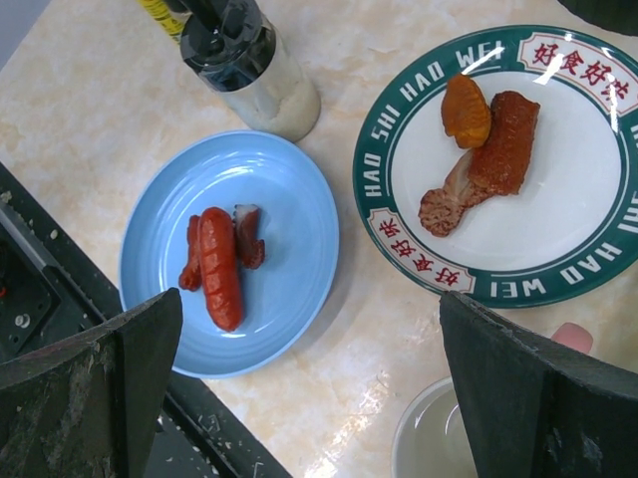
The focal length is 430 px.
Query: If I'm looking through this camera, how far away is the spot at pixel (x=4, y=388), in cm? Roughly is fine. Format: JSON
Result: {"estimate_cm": 7}
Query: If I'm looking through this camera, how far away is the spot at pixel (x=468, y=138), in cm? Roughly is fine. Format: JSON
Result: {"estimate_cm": 28}
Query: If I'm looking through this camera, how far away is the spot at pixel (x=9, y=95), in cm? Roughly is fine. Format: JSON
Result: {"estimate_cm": 54}
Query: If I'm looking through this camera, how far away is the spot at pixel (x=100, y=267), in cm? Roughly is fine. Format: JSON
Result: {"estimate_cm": 41}
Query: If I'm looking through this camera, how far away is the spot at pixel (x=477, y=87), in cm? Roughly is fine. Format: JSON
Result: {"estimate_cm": 29}
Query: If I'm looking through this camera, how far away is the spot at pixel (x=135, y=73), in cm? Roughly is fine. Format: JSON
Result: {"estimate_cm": 47}
